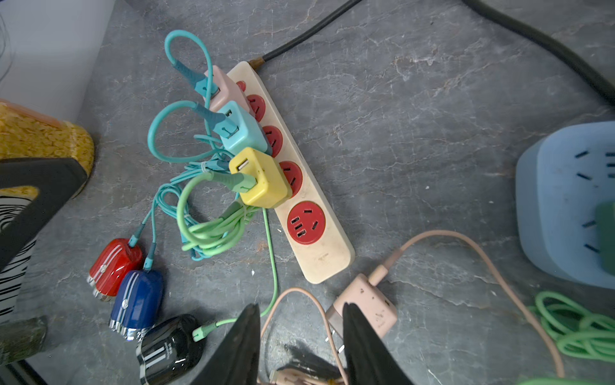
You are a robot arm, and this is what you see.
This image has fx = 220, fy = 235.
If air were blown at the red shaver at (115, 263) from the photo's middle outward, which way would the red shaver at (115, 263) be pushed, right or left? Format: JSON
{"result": "left"}
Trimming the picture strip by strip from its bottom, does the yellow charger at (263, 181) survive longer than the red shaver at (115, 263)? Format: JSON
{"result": "yes"}
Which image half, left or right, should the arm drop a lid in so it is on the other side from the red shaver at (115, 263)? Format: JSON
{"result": "right"}
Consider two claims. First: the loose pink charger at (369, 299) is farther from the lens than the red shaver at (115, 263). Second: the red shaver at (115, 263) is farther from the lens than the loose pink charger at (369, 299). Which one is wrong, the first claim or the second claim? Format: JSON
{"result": "the first claim"}
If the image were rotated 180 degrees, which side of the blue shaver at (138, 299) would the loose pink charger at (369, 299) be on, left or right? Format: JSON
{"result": "left"}
